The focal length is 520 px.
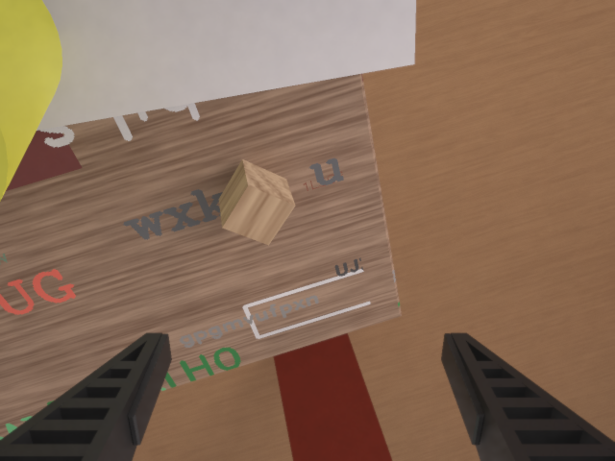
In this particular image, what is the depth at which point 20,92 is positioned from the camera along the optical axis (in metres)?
0.19

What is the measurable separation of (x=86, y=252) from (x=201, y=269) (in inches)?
2.85

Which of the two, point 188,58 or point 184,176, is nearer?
point 188,58

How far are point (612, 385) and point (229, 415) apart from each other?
1747 millimetres

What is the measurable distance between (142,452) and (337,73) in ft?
6.67

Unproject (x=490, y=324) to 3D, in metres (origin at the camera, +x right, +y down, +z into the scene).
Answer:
(0.683, 0.350, 1.940)

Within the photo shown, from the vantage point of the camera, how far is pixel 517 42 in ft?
4.27

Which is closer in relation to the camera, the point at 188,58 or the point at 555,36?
the point at 188,58

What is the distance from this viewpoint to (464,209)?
1.59m

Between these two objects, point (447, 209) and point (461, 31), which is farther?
point (447, 209)

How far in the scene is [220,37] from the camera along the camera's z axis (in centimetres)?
26.3

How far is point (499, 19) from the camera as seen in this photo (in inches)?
49.51

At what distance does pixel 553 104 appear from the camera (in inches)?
56.29

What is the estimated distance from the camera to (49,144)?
11.01 inches

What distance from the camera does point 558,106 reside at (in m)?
1.44

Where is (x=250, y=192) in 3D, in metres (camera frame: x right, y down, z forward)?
(-0.031, -0.021, 0.286)

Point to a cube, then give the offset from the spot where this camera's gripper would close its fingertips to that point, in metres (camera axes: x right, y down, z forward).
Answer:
[256, 203], offset (-0.028, -0.050, 0.133)

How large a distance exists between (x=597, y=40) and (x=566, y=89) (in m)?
0.14
